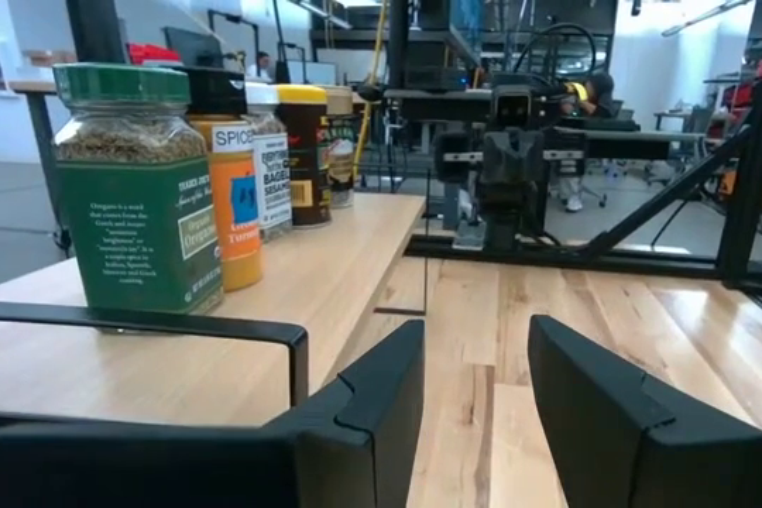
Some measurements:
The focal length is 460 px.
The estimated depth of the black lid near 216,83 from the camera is 21.2 centimeters.
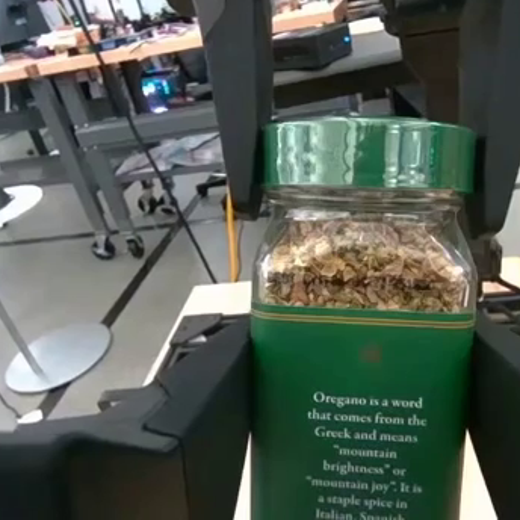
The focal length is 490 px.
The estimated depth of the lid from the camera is 8.4 centimeters.
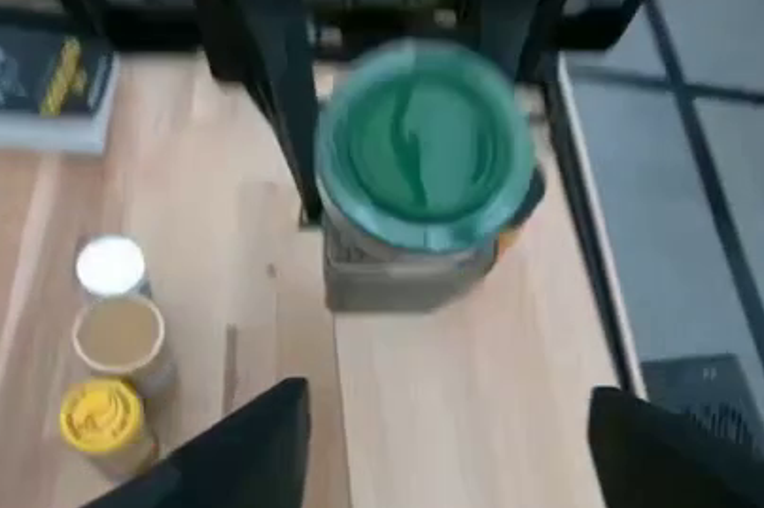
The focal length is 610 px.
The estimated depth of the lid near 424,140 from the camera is 12.5 centimeters.
